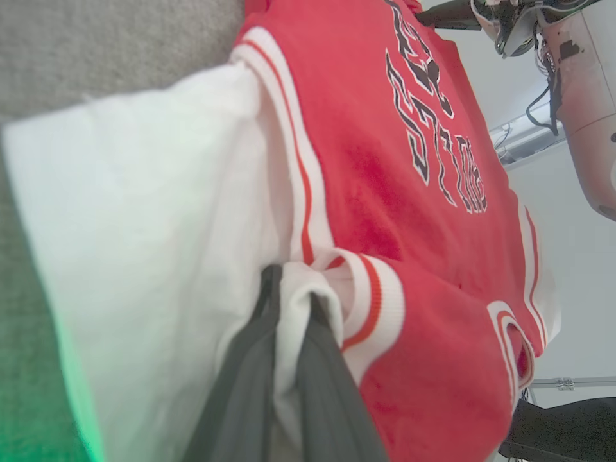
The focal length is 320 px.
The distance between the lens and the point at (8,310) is 4.7 cm.
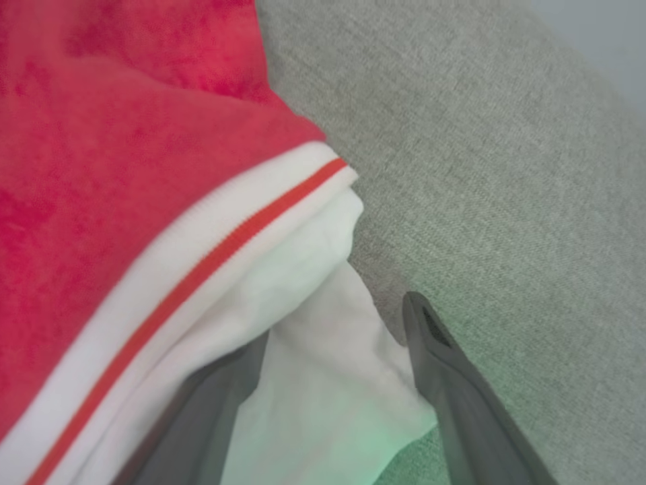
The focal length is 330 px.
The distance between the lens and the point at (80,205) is 8.0 cm.
